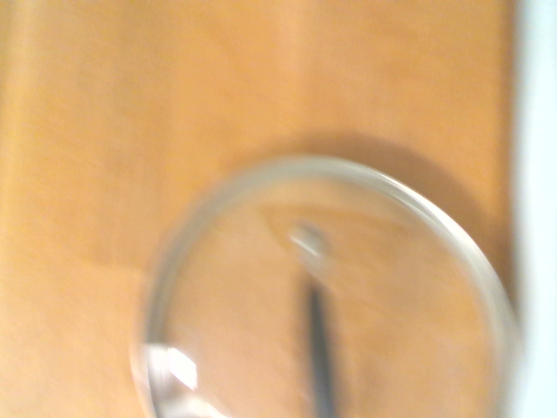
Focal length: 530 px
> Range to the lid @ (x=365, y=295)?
26.5 cm
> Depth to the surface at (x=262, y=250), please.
27.0 cm
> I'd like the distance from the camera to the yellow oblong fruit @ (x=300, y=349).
Not in the image
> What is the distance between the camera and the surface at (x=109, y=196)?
27.6 cm
